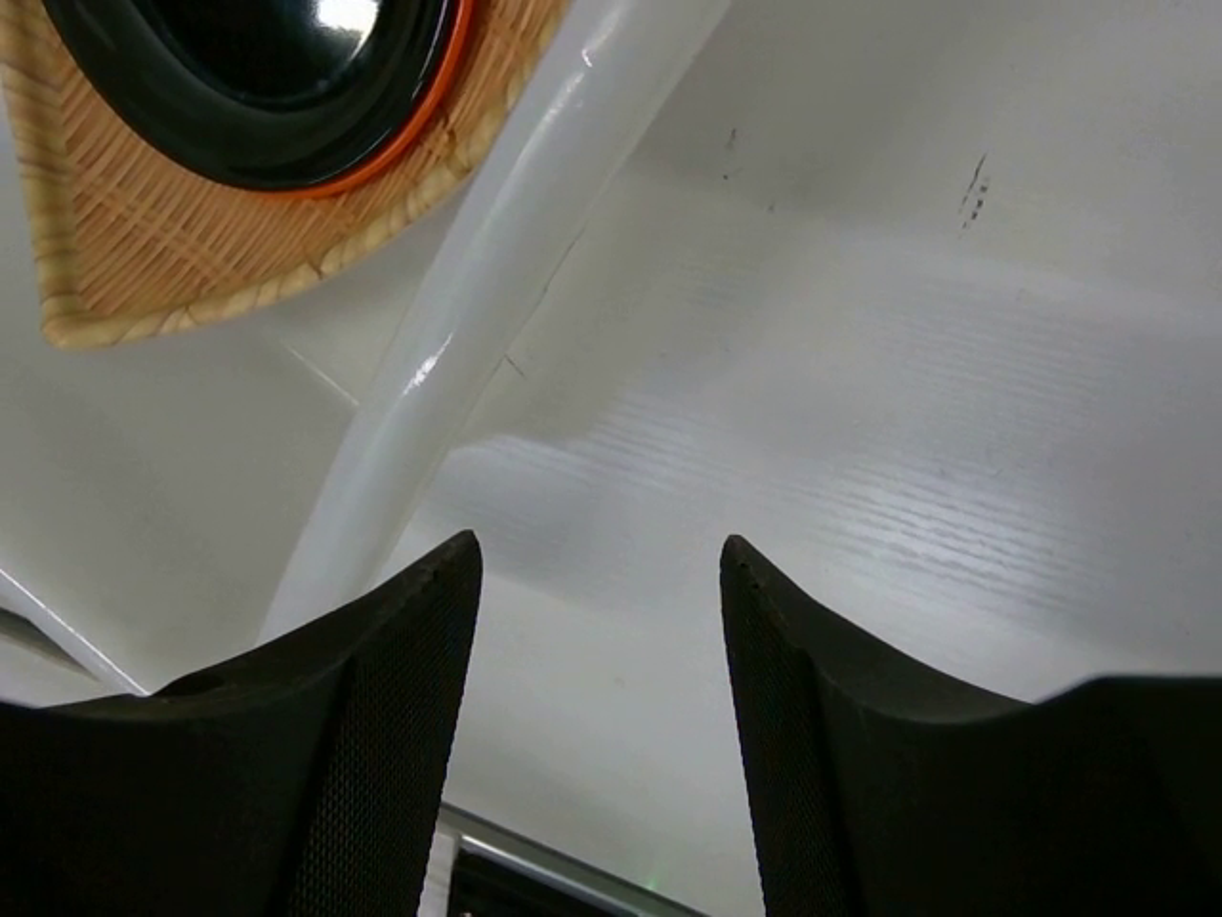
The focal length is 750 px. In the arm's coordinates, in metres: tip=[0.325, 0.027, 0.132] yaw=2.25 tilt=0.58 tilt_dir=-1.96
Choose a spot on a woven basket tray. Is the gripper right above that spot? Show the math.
Woven basket tray: at (149, 249)
Going straight down, the gripper lands at: (720, 386)
Gap right in the image: about -0.189 m
Gap up in the image: about 0.045 m
Image right, in the arm's axes = (cos(yaw), sin(yaw)) = (cos(2.25), sin(2.25)) = (-0.628, 0.778)
Image up, in the arm's axes = (-sin(yaw), cos(yaw)) = (-0.778, -0.628)
Move = gap right * image right + gap up * image up = -0.189 * (-0.628, 0.778) + 0.045 * (-0.778, -0.628) = (0.084, -0.175) m
Goal = tip + move = (0.325, 0.027) + (0.084, -0.175) = (0.409, -0.148) m
Distance to move = sqrt(0.084^2 + (-0.175)^2) = 0.194 m
Lined up (within 0.02 m)? 0.194 >= 0.02, so no
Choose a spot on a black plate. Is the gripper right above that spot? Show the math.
Black plate: at (260, 94)
Going straight down, the gripper lands at: (720, 386)
Gap right in the image: about -0.141 m
Gap up in the image: about 0.092 m
Image right, in the arm's axes = (cos(yaw), sin(yaw)) = (cos(2.25), sin(2.25)) = (-0.628, 0.778)
Image up, in the arm's axes = (-sin(yaw), cos(yaw)) = (-0.778, -0.628)
Move = gap right * image right + gap up * image up = -0.141 * (-0.628, 0.778) + 0.092 * (-0.778, -0.628) = (0.017, -0.167) m
Goal = tip + move = (0.325, 0.027) + (0.017, -0.167) = (0.342, -0.140) m
Distance to move = sqrt(0.017^2 + (-0.167)^2) = 0.168 m
Lined up (within 0.02 m)? 0.168 >= 0.02, so no
